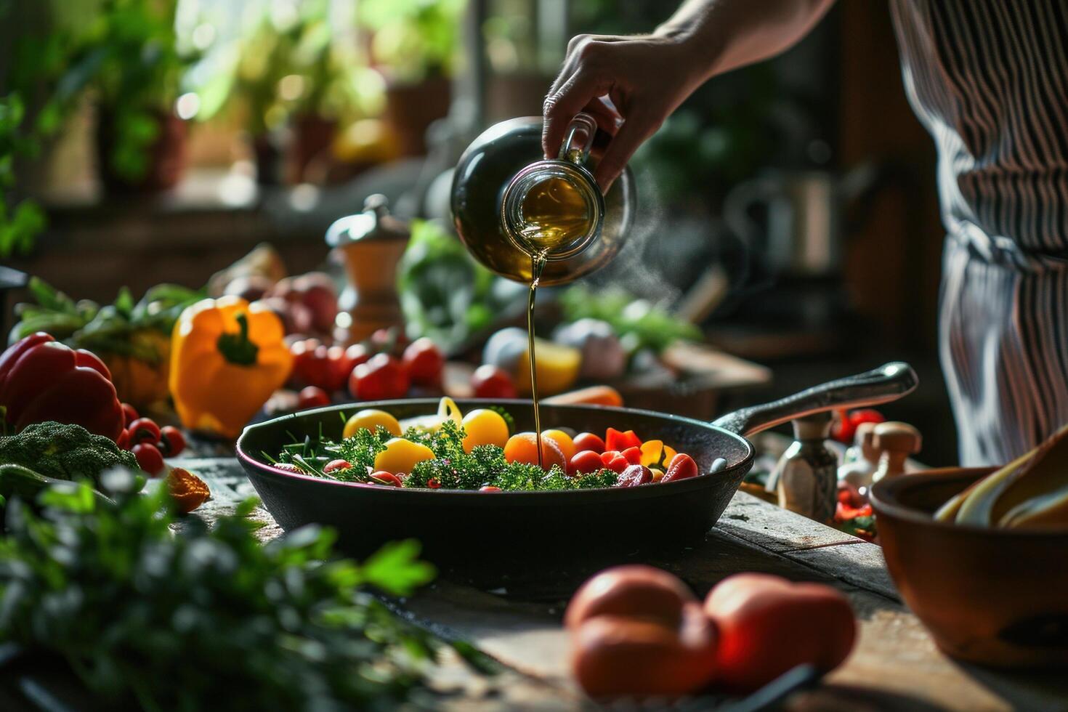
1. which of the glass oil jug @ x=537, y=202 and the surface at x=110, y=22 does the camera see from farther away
The surface at x=110, y=22.
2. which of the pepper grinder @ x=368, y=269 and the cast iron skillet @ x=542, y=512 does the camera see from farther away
The pepper grinder.
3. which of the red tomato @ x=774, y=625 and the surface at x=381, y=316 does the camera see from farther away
The surface at x=381, y=316.
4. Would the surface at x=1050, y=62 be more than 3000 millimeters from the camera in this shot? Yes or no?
No.
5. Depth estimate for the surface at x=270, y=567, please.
~76.7 centimeters.
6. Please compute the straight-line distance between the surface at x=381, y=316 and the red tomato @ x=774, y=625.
~101.6 centimeters.
